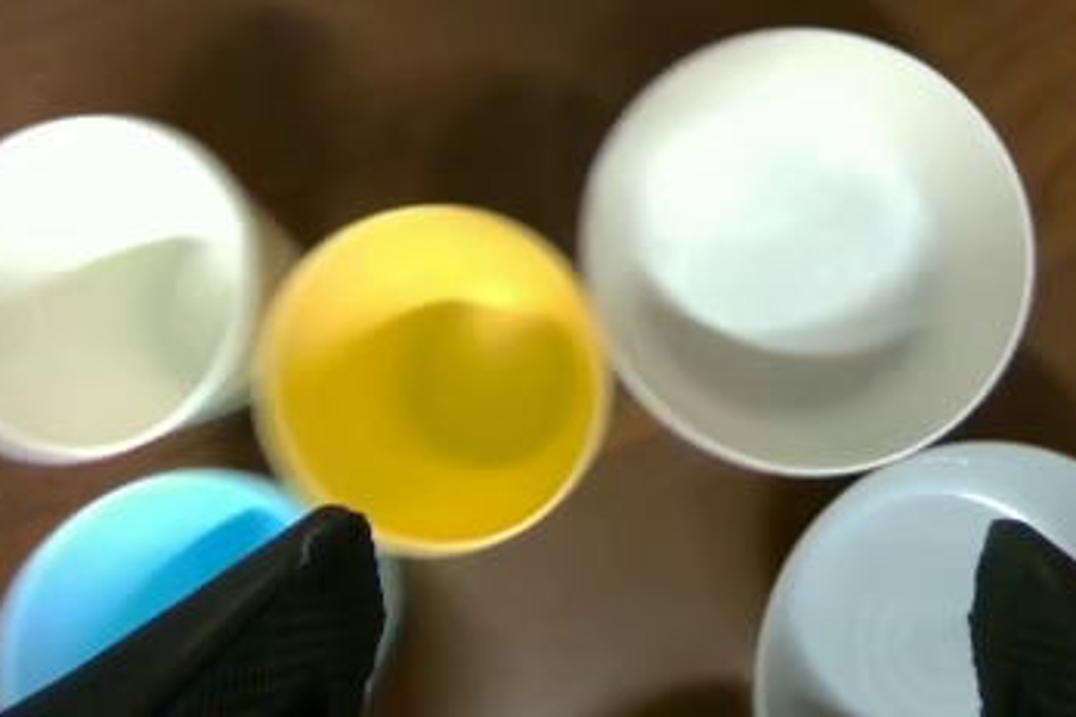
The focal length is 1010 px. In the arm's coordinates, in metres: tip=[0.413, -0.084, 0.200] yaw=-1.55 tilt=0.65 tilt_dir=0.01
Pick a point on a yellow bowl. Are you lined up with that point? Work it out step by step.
Yellow bowl: at (434, 375)
Spot straight below the gripper: (655, 500)
Error right in the image ≈ -0.066 m
Error up in the image ≈ 0.036 m
Image right, in the arm's axes = (cos(yaw), sin(yaw)) = (cos(-1.55), sin(-1.55)) = (0.021, -1.000)
Image up, in the arm's axes = (-sin(yaw), cos(yaw)) = (1.000, 0.021)
Move = error right × image right + error up × image up = -0.066 × (0.021, -1.000) + 0.036 × (1.000, 0.021) = (0.035, 0.067) m
Goal = tip + move = (0.413, -0.084) + (0.035, 0.067) = (0.448, -0.017) m
Length of the move = √(0.035² + 0.067²) = 0.076 m
Lined up (within 0.02 m)? 0.076 ≥ 0.02, so no
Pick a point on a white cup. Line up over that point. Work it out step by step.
White cup: at (97, 261)
Spot straight below the gripper: (655, 500)
Error right in the image ≈ -0.152 m
Error up in the image ≈ 0.063 m
Image right, in the arm's axes = (cos(yaw), sin(yaw)) = (cos(-1.55), sin(-1.55)) = (0.021, -1.000)
Image up, in the arm's axes = (-sin(yaw), cos(yaw)) = (1.000, 0.021)
Move = error right × image right + error up × image up = -0.152 × (0.021, -1.000) + 0.063 × (1.000, 0.021) = (0.060, 0.153) m
Goal = tip + move = (0.413, -0.084) + (0.060, 0.153) = (0.473, 0.069) m
Length of the move = √(0.060² + 0.153²) = 0.164 m
Already lined up (within 0.02 m)? 0.164 ≥ 0.02, so no
